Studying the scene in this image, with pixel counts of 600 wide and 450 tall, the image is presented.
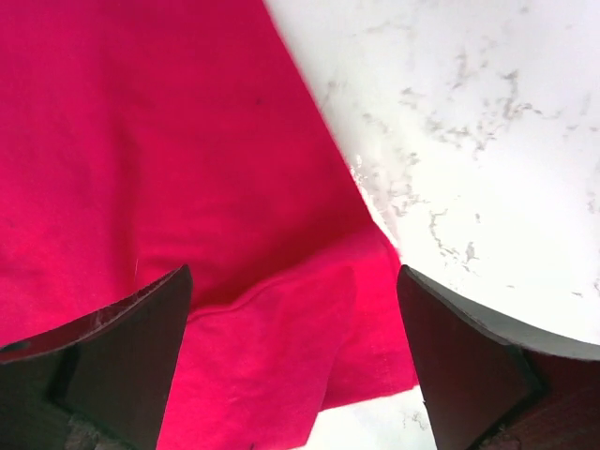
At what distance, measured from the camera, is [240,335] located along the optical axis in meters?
0.225

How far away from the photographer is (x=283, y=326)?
225 millimetres

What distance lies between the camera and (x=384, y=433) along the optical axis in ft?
0.867

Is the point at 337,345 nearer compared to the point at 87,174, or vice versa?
the point at 87,174

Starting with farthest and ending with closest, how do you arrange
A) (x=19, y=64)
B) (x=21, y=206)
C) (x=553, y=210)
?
(x=553, y=210) > (x=21, y=206) > (x=19, y=64)

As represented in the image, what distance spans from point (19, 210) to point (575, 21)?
301 millimetres

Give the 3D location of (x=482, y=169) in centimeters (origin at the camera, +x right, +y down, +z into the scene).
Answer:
(10.3, -3.2, 20.4)

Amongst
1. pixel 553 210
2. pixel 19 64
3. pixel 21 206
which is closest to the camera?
pixel 19 64

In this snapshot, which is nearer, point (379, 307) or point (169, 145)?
point (169, 145)

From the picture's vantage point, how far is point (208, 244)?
0.205 m

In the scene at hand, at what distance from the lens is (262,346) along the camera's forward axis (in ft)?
0.749

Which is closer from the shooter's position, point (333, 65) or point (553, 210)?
point (333, 65)

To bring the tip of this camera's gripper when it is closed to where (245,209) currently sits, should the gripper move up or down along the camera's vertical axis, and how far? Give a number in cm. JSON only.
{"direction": "up", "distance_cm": 3.0}

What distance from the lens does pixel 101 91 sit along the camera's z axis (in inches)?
6.90

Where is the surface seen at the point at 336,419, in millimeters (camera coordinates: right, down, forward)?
(27, 137, 257)

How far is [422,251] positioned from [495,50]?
11.3 cm

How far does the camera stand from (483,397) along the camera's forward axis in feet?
0.270

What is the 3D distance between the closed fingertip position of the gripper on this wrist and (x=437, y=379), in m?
0.064

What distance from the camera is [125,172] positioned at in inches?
7.44

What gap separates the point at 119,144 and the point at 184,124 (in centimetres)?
3.5

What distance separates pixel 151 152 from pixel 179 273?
80 millimetres

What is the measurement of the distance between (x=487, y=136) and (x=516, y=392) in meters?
0.163

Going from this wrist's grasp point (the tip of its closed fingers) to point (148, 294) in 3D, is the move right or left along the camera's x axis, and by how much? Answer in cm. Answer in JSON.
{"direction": "left", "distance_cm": 4.4}

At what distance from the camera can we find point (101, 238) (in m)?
0.200

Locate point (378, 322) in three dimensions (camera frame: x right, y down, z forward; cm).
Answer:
(4.9, 5.9, 22.4)

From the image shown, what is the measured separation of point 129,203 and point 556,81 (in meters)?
0.235

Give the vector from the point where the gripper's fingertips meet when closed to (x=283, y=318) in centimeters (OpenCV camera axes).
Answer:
(-0.7, 3.6, 7.4)
